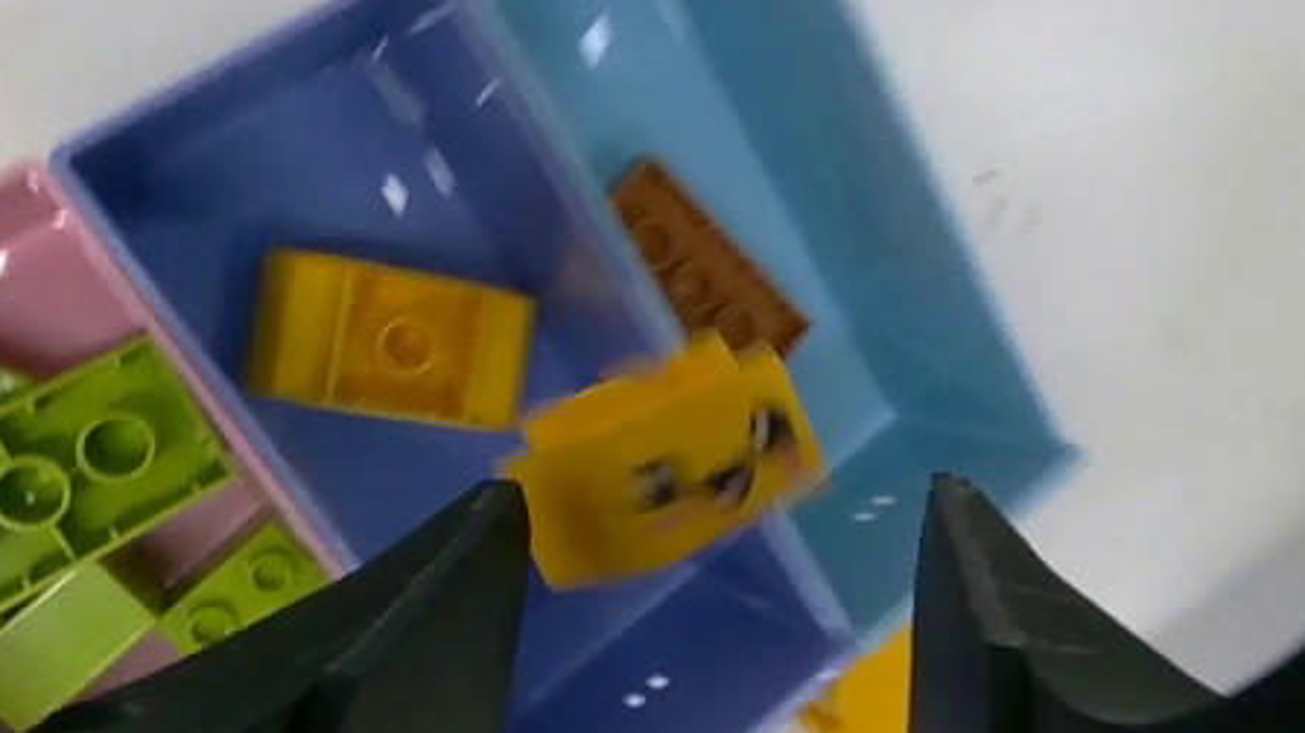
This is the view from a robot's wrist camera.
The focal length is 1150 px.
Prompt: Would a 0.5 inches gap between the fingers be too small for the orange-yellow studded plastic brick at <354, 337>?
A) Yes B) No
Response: A

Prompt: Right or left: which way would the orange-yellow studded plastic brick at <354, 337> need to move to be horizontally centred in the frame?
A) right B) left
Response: A

